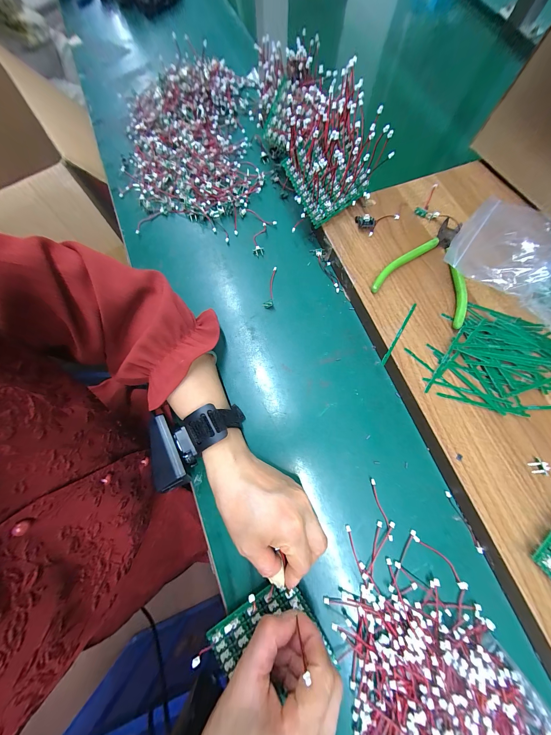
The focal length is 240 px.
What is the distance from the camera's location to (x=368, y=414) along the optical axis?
0.27 m

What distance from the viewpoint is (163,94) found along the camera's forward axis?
1.320 feet

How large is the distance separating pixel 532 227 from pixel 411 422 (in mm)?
278

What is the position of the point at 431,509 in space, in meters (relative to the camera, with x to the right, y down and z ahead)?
(0.160, 0.145, 0.242)

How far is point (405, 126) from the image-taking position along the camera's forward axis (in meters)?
0.92

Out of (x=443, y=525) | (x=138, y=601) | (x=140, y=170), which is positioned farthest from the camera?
(x=140, y=170)

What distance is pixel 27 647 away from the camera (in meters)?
0.15

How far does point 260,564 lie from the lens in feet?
0.65

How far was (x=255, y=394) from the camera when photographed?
28.2 cm

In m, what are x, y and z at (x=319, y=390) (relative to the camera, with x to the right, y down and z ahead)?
(0.052, 0.028, 0.282)

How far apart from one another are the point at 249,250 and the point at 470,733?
501 millimetres

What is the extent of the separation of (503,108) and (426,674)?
609 mm

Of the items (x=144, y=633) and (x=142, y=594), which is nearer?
(x=142, y=594)

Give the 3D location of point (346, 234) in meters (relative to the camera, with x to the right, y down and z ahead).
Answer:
(0.094, -0.176, 0.311)

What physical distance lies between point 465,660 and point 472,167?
0.54 metres

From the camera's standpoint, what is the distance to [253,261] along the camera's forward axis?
1.108 feet

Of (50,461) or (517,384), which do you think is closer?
(50,461)

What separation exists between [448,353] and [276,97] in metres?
0.44

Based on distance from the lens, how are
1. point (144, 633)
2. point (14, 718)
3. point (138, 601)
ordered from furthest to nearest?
1. point (144, 633)
2. point (138, 601)
3. point (14, 718)

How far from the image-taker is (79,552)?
19.7 cm

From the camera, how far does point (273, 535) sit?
0.592ft

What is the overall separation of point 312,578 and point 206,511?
122 mm

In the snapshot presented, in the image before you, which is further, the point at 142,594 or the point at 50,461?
the point at 142,594
